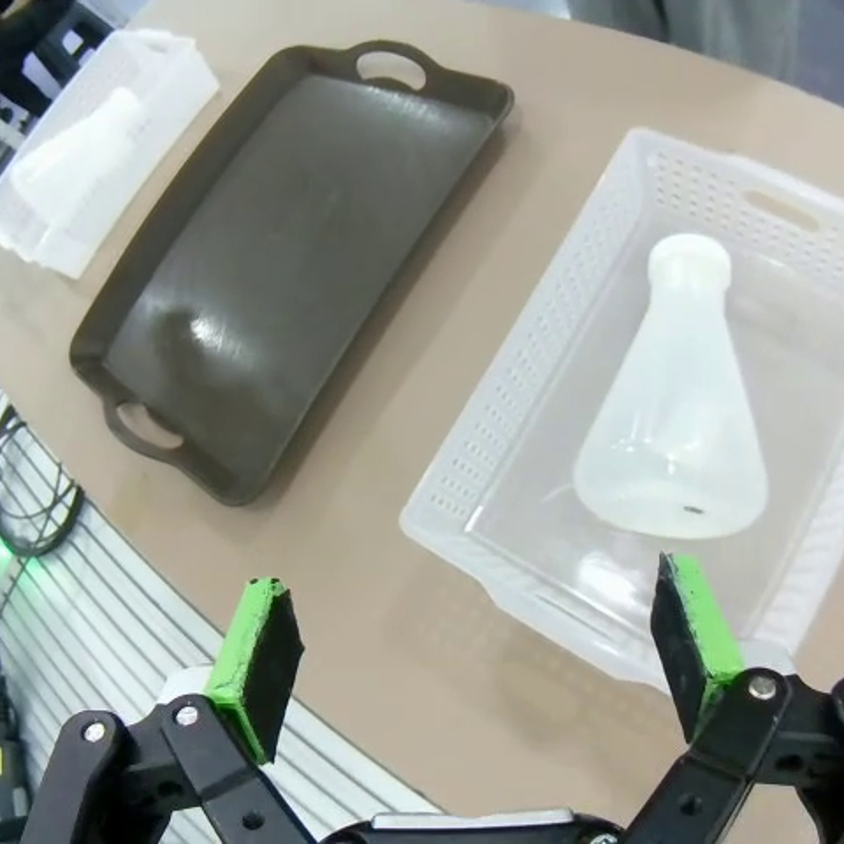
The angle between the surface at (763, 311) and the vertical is 90 deg.
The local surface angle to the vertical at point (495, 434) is 7 deg.
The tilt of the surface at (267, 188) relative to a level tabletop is 1 deg.
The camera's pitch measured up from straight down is 25 deg.
